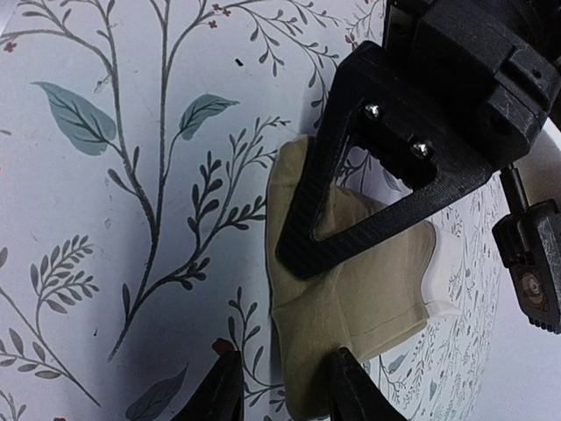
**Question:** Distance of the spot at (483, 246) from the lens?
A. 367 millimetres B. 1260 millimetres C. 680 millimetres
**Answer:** A

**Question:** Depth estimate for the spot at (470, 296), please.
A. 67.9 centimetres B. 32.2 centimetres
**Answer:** B

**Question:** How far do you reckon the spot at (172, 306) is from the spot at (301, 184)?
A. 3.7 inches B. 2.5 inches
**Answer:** B

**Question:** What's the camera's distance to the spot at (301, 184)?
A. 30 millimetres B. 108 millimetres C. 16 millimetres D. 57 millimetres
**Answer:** B

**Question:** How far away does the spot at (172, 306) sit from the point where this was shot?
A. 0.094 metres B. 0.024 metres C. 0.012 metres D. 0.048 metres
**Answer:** A

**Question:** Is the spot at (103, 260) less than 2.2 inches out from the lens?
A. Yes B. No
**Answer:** B

